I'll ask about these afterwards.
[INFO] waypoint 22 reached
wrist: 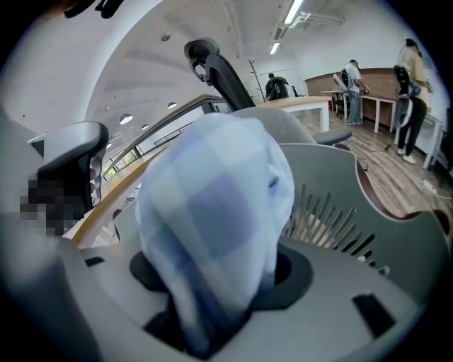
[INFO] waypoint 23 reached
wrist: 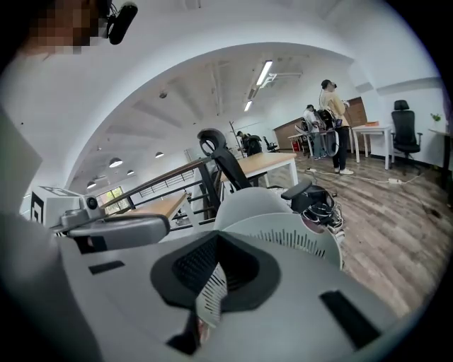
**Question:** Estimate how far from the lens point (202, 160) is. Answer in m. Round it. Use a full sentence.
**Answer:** From the viewpoint of this photo, point (202, 160) is 1.1 m away.

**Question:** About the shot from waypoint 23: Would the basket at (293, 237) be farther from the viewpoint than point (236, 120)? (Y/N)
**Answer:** N

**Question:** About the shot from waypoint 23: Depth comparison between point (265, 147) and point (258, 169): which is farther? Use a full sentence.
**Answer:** Out of point (265, 147) and point (258, 169), the one further from the camera is point (265, 147).

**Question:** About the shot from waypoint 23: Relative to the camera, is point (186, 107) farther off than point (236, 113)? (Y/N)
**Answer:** N

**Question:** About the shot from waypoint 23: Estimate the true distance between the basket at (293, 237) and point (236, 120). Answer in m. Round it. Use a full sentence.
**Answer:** The actual distance between the basket at (293, 237) and point (236, 120) is close to 6.2 m.

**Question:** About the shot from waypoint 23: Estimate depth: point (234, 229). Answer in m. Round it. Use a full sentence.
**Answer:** The distance between the lens and point (234, 229) is 0.3 m.

